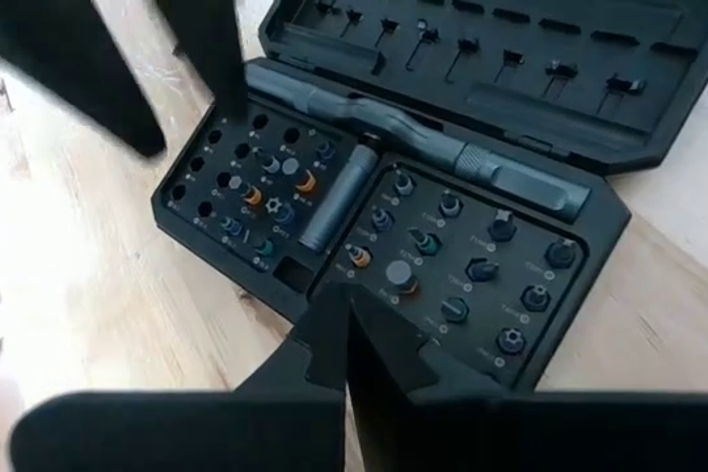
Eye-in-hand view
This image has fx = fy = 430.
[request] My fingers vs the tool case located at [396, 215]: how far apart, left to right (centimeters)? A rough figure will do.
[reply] right by 2
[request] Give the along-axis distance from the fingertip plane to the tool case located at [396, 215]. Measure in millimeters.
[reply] 45
